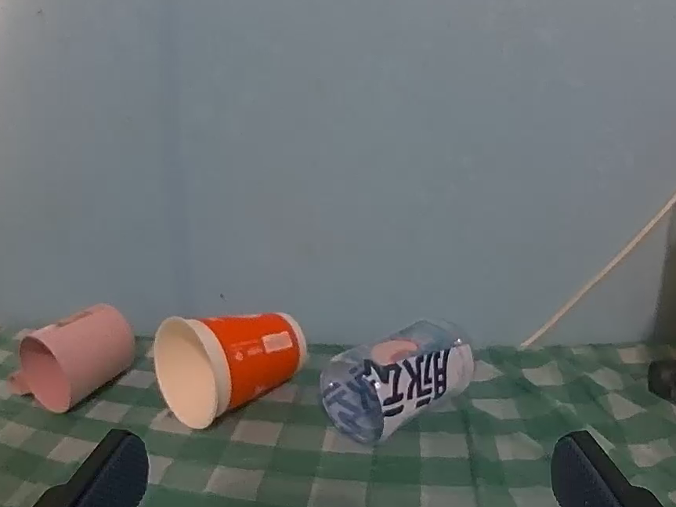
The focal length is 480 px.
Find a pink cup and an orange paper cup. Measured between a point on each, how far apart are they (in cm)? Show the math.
Pink cup: pixel (67, 359), depth ~ 34.6 cm
Orange paper cup: pixel (211, 366), depth ~ 32.9 cm
Offset across the image ~ 13.5 cm
Depth offset = 34.6 - 32.9 = 1.7 cm
Total distance = sqrt(offset across the image**2 + depth offset**2) = sqrt(13.5**2 + 1.7**2) = 13.6 cm
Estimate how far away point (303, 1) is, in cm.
38.8
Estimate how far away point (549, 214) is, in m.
0.440
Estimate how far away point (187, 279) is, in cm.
49.8
